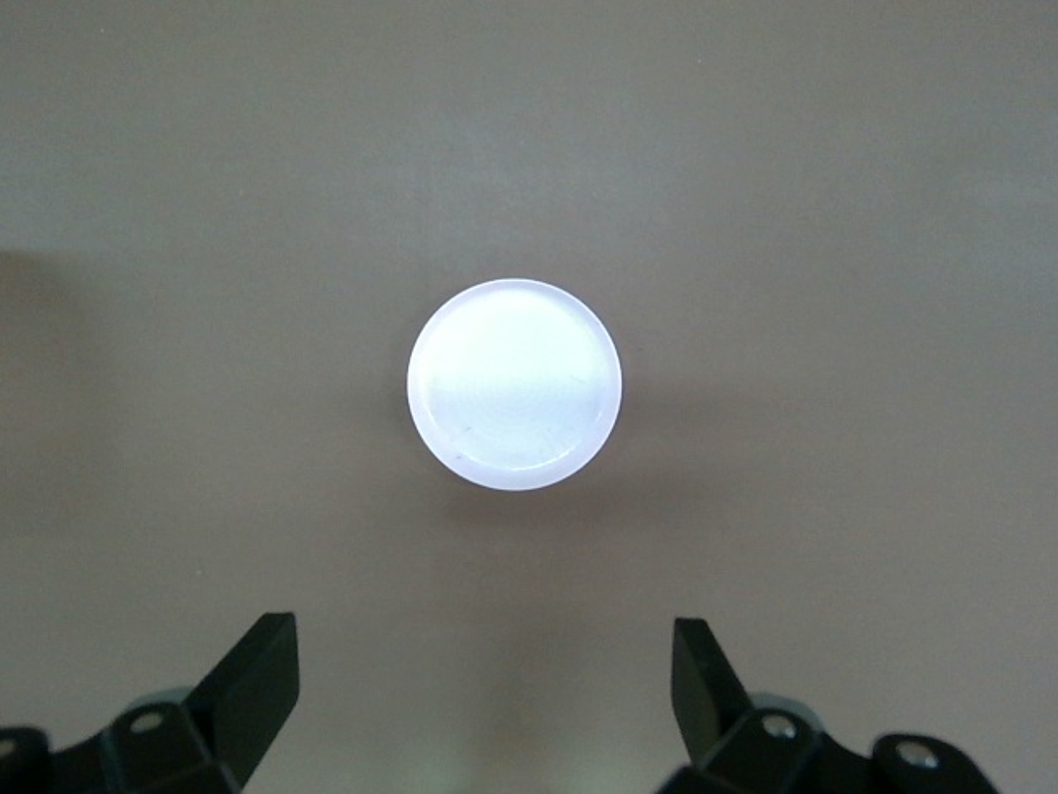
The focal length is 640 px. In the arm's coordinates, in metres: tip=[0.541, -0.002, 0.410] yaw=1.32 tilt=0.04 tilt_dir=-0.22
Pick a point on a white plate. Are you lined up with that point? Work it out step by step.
White plate: at (516, 368)
Going straight down, the gripper lands at: (516, 397)
Gap right in the image ≈ 0.001 m
Gap up in the image ≈ 0.026 m
Image right, in the arm's axes = (cos(yaw), sin(yaw)) = (cos(1.32), sin(1.32)) = (0.248, 0.969)
Image up, in the arm's axes = (-sin(yaw), cos(yaw)) = (-0.969, 0.248)
Move = gap right · image right + gap up · image up = 0.001 · (0.248, 0.969) + 0.026 · (-0.969, 0.248) = (-0.025, 0.007) m
New position = tip + move = (0.541, -0.002) + (-0.025, 0.007) = (0.516, 0.005) m
Distance to move = √((-0.025)² + 0.007²) = 0.026 m
Lined up (within 0.02 m)? 0.026 ≥ 0.02, so no
